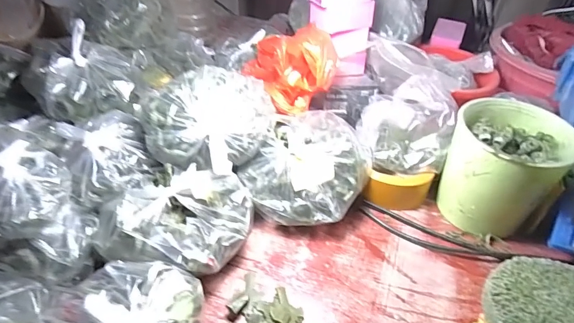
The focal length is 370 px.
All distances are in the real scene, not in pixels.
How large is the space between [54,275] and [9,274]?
0.110 feet

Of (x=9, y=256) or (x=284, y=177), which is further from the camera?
(x=284, y=177)

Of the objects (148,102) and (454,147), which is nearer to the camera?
(148,102)

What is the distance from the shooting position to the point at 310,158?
1.293 ft

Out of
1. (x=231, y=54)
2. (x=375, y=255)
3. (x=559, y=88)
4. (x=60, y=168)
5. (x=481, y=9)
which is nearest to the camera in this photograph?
(x=60, y=168)

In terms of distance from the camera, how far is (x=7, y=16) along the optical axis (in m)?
0.566

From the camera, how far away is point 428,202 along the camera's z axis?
461 millimetres

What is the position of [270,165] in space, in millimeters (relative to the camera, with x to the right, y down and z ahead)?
(-18, 4, 404)

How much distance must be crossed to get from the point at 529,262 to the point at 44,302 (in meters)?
0.412

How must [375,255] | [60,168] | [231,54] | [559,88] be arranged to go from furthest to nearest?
[231,54]
[559,88]
[375,255]
[60,168]

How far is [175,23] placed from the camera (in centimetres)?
58.0

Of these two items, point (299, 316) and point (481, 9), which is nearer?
point (299, 316)

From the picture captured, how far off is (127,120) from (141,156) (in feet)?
0.153

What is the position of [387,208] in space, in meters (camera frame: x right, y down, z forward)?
(0.121, 0.056, 0.450)

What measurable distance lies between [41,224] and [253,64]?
355 mm

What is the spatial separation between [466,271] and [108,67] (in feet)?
1.587

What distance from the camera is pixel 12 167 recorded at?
1.011 ft

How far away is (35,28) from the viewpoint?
602mm

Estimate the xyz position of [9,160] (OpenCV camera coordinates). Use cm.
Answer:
(-22.9, -0.1, 30.7)

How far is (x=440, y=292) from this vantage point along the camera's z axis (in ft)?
1.206

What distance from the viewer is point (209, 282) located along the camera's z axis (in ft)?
1.199

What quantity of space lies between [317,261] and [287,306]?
6.7 centimetres

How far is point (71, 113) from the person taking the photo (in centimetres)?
45.9
